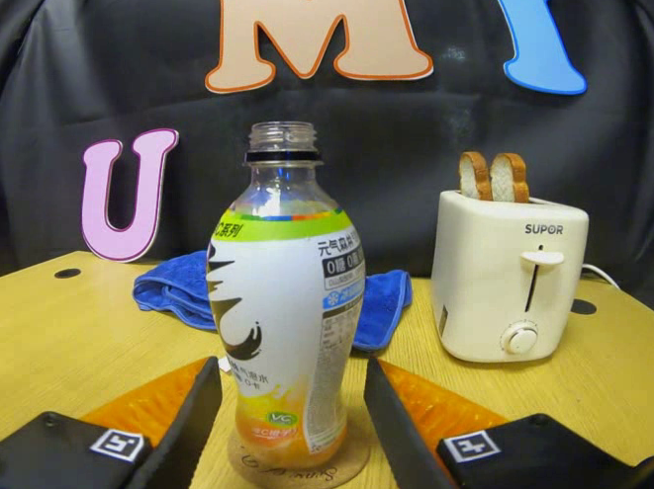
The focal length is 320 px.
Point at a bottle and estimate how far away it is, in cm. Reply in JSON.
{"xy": [283, 252], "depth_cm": 10.8}
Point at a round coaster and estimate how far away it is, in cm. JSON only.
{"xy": [335, 469], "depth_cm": 15.4}
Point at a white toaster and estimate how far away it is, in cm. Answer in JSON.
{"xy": [508, 242], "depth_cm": 22.4}
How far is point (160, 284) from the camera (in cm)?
42.3
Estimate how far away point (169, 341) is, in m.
0.323
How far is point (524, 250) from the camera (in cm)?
21.6
